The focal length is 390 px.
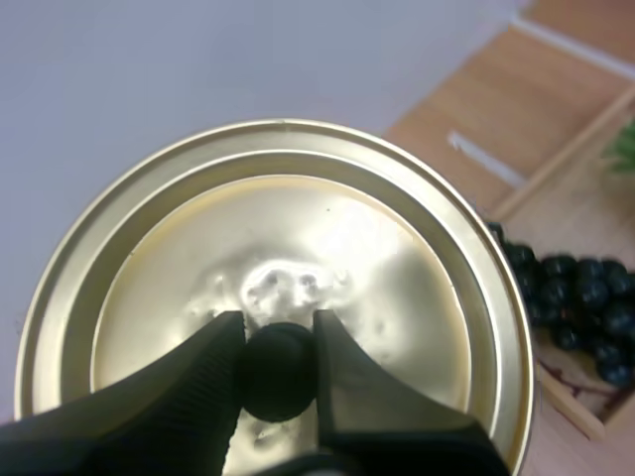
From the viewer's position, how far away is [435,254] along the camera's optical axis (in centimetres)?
15.1

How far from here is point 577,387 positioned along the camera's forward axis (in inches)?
10.85

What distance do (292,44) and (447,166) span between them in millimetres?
196

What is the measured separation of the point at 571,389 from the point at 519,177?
0.187 metres

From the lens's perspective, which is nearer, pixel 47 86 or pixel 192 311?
pixel 192 311

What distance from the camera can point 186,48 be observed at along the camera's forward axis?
0.220 metres

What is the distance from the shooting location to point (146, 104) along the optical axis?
22.6 centimetres

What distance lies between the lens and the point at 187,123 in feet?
0.831

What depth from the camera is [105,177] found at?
0.788 feet

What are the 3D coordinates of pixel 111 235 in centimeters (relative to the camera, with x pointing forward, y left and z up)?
(13.9, 7.7, 0.1)

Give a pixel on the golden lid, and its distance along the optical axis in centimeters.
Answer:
(298,218), 15.3 centimeters

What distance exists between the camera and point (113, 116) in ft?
0.715

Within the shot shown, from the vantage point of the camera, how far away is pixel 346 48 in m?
0.304

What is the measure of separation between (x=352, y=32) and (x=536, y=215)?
0.217 m

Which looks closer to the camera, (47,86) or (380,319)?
(380,319)

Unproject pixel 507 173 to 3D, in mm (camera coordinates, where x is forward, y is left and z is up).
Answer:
(365, -174, 61)

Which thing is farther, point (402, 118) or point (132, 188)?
point (402, 118)

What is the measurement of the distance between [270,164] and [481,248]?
0.086 m
